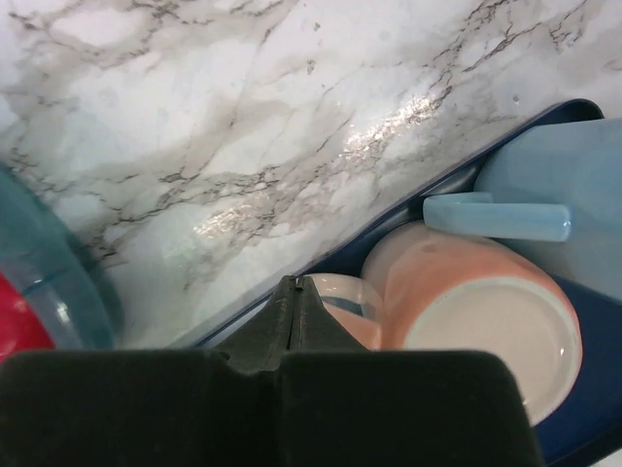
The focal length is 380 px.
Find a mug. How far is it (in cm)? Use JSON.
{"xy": [454, 292], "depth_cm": 14.7}
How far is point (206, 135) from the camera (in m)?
0.223
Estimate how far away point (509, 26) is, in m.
0.209
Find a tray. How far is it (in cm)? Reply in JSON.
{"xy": [581, 432], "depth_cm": 25.7}
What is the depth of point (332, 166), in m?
0.226
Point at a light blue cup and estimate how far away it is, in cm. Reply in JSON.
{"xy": [547, 195], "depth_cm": 15.7}
